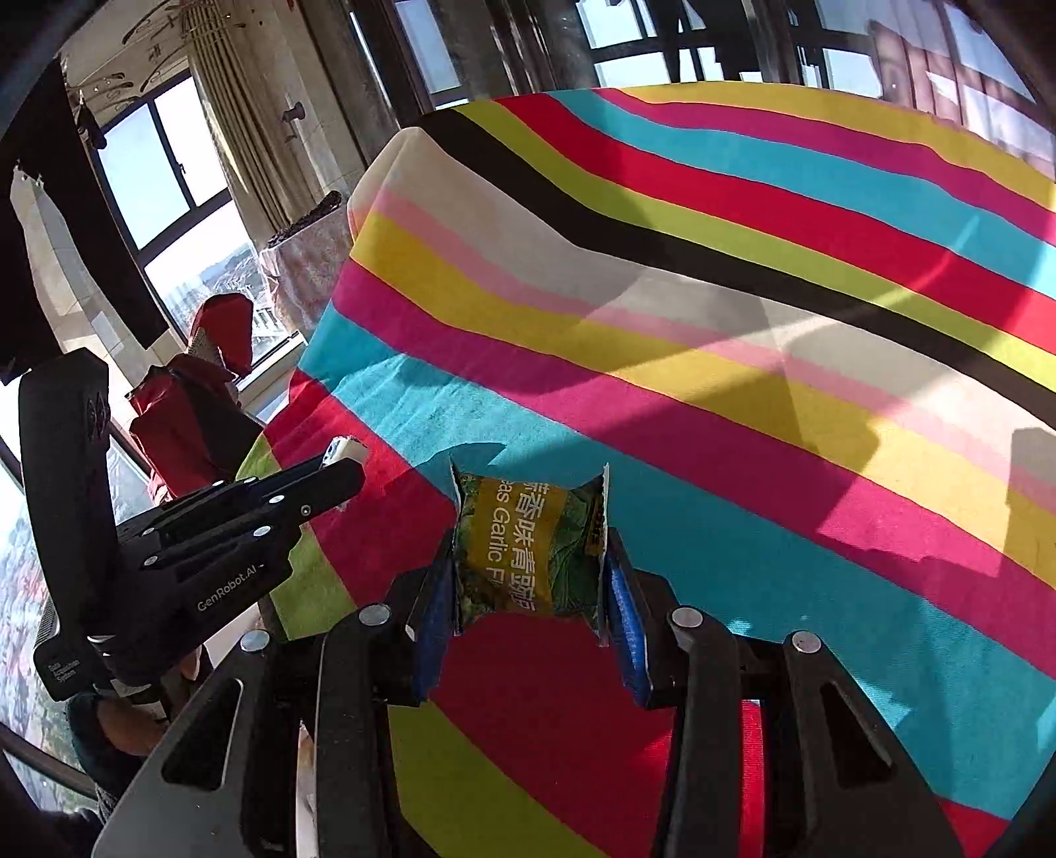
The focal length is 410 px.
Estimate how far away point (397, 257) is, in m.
0.30
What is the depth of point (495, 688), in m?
0.12
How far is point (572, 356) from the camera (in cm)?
24.3
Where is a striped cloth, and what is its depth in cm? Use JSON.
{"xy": [786, 305], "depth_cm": 22.8}
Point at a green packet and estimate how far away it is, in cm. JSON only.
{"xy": [529, 543], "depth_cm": 10.3}
